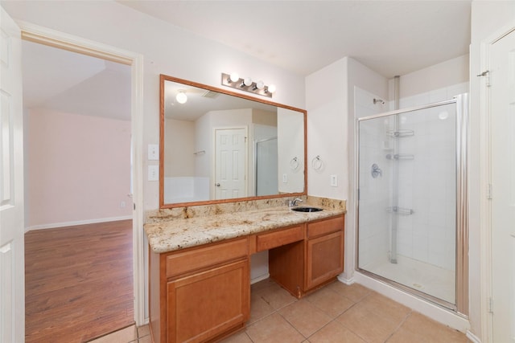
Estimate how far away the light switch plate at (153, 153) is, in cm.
161.1
